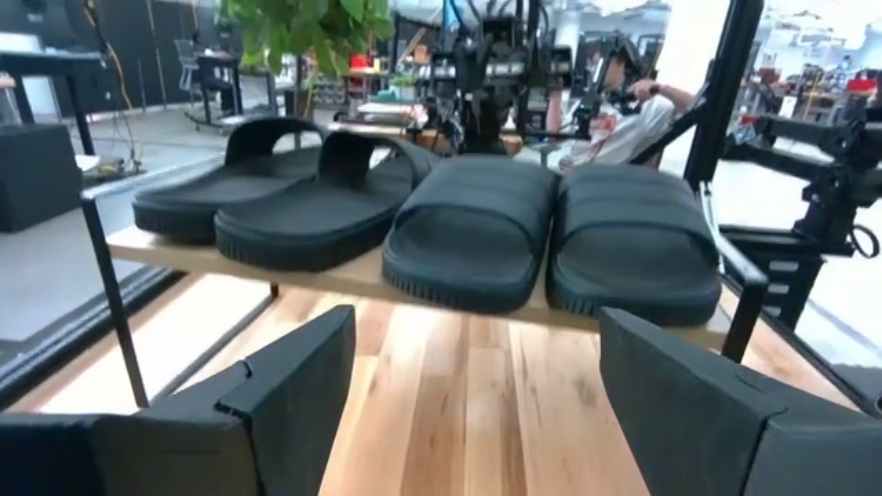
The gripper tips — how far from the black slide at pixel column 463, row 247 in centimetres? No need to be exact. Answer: 16 centimetres.
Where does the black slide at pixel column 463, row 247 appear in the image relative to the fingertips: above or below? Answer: The black slide at pixel column 463, row 247 appears above the fingertips in the image.
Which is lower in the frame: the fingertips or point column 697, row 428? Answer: In the frame, point column 697, row 428 appears lower than the fingertips.
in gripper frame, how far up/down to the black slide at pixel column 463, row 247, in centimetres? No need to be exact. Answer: Shift 3 centimetres down.
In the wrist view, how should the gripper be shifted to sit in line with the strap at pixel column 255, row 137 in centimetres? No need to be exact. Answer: 19 centimetres left / 1 centimetre up.
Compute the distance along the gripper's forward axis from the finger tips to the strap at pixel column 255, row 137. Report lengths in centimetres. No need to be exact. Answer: 34 centimetres.
